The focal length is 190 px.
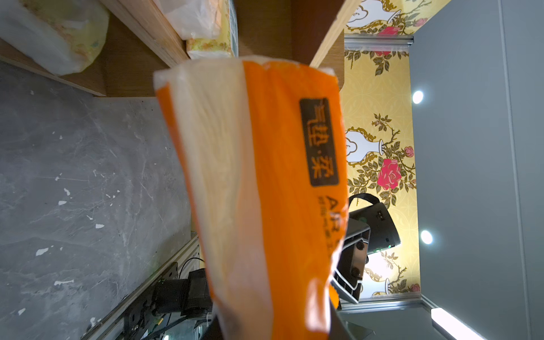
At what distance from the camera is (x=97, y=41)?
21.7cm

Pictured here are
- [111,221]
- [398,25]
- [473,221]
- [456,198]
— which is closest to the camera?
[111,221]

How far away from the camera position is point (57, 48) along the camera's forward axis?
0.611ft

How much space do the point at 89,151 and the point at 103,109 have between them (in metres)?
0.072

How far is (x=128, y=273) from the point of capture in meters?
0.361

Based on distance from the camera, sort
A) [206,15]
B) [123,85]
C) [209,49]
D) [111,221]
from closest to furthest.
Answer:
[206,15]
[209,49]
[123,85]
[111,221]

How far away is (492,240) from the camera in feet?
1.859

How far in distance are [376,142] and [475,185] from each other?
13.15 inches

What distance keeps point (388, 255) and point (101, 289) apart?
3.096 ft

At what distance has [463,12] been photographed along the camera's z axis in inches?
25.01

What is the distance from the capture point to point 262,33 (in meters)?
0.307

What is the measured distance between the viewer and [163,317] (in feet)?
1.433

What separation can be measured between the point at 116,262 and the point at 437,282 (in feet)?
3.422

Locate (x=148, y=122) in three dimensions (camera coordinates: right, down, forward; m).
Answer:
(-0.287, -0.091, 0.438)

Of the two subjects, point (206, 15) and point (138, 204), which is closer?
point (206, 15)

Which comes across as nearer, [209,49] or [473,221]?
[209,49]

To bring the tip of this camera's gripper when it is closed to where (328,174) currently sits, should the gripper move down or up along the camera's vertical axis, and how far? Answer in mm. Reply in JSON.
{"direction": "up", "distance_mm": 48}

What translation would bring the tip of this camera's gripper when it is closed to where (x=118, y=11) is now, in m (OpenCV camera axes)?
(-0.101, -0.144, 0.028)

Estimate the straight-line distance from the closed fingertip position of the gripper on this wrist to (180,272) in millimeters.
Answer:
608

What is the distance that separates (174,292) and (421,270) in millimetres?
958

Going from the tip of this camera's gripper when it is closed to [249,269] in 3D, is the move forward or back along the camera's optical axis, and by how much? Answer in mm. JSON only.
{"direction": "back", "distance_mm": 37}

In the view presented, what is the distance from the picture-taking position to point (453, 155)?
2.220ft

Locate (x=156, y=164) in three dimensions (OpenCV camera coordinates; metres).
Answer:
(-0.287, 0.000, 0.467)

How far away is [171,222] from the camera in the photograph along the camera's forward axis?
0.539 metres

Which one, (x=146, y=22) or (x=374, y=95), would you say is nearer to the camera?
(x=146, y=22)

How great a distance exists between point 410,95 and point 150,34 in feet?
3.363

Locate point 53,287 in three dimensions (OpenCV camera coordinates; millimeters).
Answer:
(-269, 141, 232)
